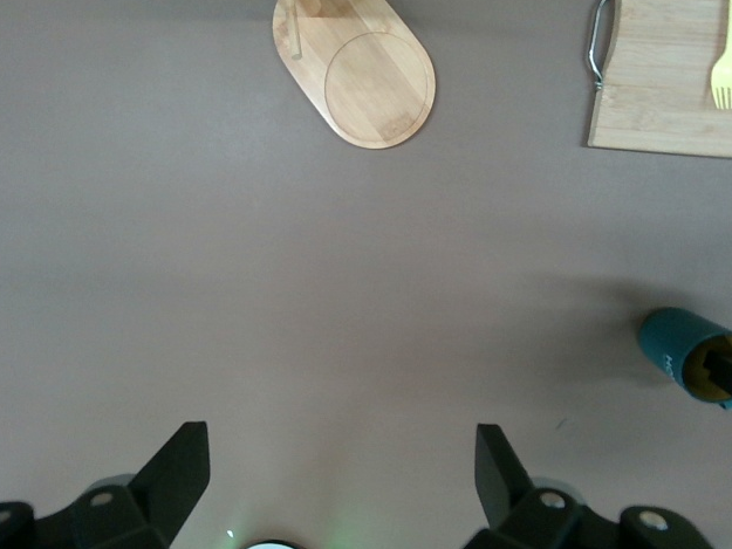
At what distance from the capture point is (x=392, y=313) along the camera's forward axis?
0.594m

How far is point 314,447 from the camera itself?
64.9 centimetres

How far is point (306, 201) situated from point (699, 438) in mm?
603

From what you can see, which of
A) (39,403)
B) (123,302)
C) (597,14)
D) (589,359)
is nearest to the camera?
(597,14)

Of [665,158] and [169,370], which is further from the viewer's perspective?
[169,370]

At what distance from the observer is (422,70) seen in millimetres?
517

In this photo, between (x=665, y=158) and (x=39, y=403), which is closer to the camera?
(x=665, y=158)

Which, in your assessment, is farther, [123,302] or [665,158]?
[123,302]

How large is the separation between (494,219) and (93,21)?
0.545m

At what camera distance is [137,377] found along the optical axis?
0.652 meters

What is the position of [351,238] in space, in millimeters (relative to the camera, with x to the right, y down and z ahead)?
(-18, -46, 578)

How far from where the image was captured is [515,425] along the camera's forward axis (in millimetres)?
612

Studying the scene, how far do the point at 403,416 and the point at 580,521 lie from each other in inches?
21.45

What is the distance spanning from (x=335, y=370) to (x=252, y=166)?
0.947 ft

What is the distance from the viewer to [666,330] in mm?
520

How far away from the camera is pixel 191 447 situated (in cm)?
13.8

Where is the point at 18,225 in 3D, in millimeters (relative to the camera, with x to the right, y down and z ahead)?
(-474, -67, 618)

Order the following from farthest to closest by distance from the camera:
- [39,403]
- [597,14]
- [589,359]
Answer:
1. [39,403]
2. [589,359]
3. [597,14]

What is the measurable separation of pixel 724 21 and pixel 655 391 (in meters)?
0.433

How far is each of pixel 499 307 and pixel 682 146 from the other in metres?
0.272

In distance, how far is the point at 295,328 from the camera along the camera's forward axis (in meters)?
0.612

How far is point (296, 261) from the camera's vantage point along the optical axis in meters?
0.591

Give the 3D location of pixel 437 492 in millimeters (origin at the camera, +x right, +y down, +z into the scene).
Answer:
(103, 313, 646)
